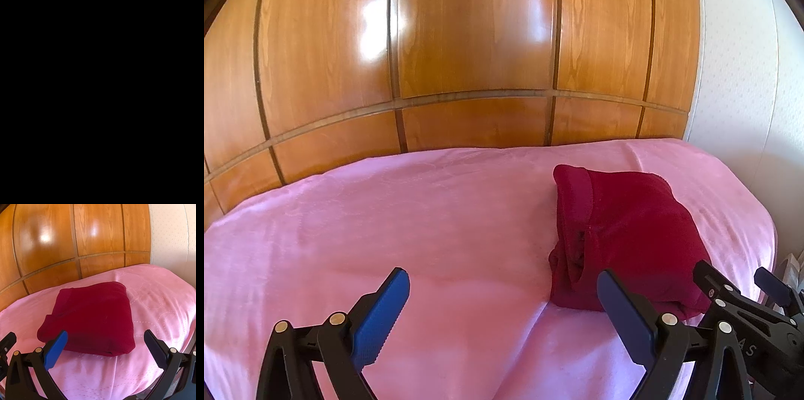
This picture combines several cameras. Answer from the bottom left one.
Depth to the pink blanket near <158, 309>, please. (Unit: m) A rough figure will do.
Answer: 0.26
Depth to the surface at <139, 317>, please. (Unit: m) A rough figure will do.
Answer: 0.25
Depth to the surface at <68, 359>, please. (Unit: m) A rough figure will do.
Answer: 0.18
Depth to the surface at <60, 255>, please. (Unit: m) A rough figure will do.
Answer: 0.47
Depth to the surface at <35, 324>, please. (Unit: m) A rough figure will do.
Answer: 0.28
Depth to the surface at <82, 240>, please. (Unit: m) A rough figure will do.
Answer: 0.47
